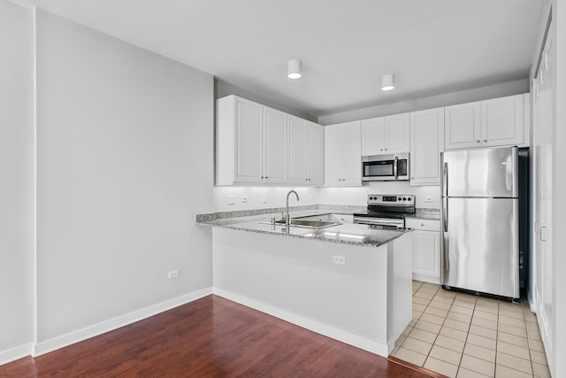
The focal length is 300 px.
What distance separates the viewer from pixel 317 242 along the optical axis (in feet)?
8.80

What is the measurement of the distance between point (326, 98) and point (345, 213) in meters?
1.92

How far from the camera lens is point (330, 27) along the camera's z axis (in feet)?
8.36

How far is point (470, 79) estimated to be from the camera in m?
3.70

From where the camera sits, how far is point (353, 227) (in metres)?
2.96

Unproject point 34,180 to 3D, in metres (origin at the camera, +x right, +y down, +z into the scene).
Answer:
(-1.93, -0.07, 2.30)

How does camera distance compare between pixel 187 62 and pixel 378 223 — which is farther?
pixel 378 223

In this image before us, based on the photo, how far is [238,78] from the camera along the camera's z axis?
3.73 metres

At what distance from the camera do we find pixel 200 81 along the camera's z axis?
11.4ft

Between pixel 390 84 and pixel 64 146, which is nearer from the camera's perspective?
pixel 64 146

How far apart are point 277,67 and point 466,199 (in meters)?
2.76

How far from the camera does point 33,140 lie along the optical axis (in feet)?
7.56

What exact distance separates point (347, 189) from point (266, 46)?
10.1ft

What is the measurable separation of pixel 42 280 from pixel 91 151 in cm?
109

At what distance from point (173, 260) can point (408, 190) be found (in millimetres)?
3532

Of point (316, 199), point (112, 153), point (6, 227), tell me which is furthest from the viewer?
point (316, 199)

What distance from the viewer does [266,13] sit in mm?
2355

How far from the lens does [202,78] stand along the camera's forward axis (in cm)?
349

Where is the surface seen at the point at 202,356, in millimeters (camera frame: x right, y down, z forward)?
(-622, 1299, 2297)

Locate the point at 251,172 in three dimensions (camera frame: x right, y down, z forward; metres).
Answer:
(-0.40, -0.21, 3.73)

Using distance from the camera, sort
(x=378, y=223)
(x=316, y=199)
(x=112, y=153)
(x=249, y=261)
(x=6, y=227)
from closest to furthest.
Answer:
(x=6, y=227) < (x=112, y=153) < (x=249, y=261) < (x=378, y=223) < (x=316, y=199)

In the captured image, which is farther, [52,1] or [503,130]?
[503,130]

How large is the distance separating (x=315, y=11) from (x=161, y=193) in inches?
87.9
